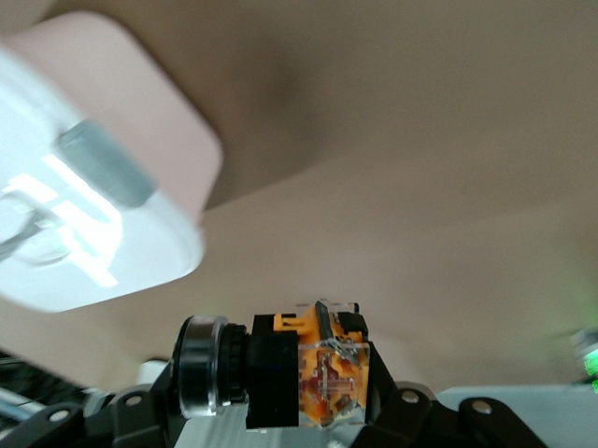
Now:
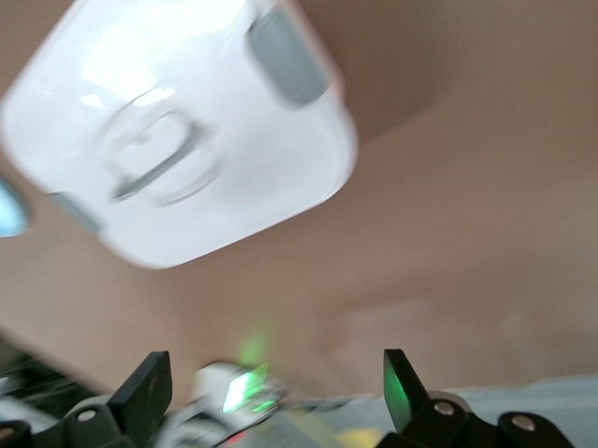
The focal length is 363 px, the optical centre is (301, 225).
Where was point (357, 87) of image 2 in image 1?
[239, 141]
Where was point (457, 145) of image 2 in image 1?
[343, 199]
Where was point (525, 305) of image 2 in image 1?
[426, 333]
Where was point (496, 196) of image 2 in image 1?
[386, 245]
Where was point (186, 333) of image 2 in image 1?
[121, 335]
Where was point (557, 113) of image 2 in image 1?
[432, 180]
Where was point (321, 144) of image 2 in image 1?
[161, 236]
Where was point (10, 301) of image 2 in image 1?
out of view
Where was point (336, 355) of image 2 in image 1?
hidden
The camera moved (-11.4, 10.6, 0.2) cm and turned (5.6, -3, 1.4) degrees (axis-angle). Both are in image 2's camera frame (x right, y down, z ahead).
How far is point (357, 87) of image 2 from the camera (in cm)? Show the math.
Match in image 1: (239, 141)
Lens distortion: small
Without the rotation = (239, 141) rotated by (-5.6, 3, -1.4) degrees = (258, 179)
Shift in x = 258 - 357 = -99 px
Pixels from centre = 258 - 301 = -43 px
Depth = (focal length * move right - pixels from centre * move ahead) / shift = (363 * (-11.4) - (-43) * 0.2) / (-99) = (-4138.2 - (-8.6)) / (-99) = -4129.6 / (-99) = 41.7 cm
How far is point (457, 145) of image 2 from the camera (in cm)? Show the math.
Match in image 1: (343, 199)
Lens distortion: small
Without the rotation = (343, 199) rotated by (-5.6, 3, -1.4) degrees = (362, 233)
Shift in x = 362 - 457 = -95 px
Pixels from centre = 362 - 301 = 61 px
Depth = (focal length * move right - pixels from centre * move ahead) / shift = (363 * (-11.4) - 61 * 0.2) / (-95) = (-4138.2 - 12.2) / (-95) = -4150.4 / (-95) = 43.7 cm
